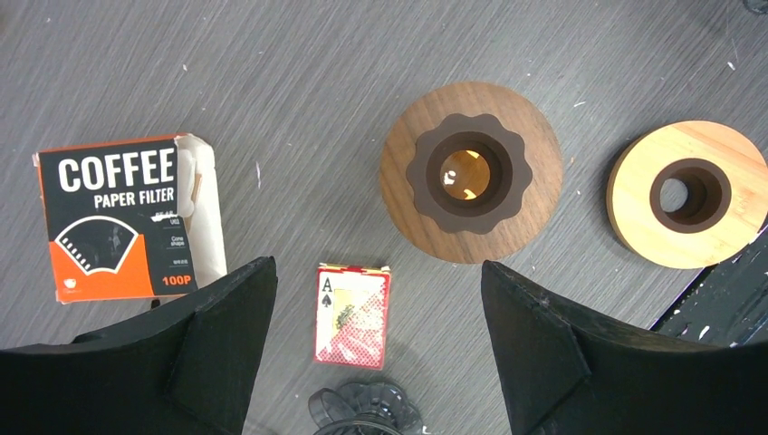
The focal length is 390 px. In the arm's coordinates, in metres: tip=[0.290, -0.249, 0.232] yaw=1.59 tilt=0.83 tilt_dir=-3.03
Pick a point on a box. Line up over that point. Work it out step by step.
Box: at (129, 190)
Going straight down, the gripper lands at: (405, 229)
Offset right in the image: about -0.229 m
Offset up in the image: about 0.035 m
Image right, in the arm's axes = (cos(yaw), sin(yaw)) = (cos(1.59), sin(1.59)) = (-0.019, 1.000)
Image up, in the arm's axes = (-sin(yaw), cos(yaw)) = (-1.000, -0.019)
Move = offset right * image right + offset up * image up = -0.229 * (-0.019, 1.000) + 0.035 * (-1.000, -0.019) = (-0.031, -0.230) m
Target = tip + move = (0.290, -0.249) + (-0.031, -0.230) = (0.259, -0.479) m
Length of the move = sqrt((-0.031)^2 + (-0.230)^2) = 0.232 m
Lined up to begin with (within 0.02 m)? 0.232 >= 0.02, so no
